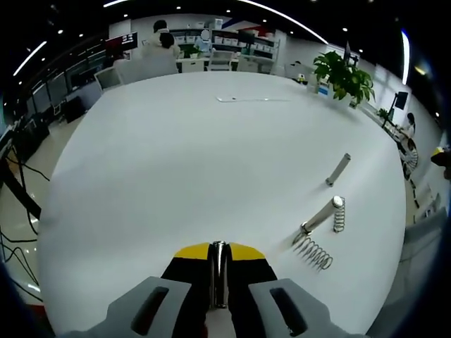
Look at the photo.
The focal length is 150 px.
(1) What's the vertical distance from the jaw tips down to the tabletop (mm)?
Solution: 16 millimetres
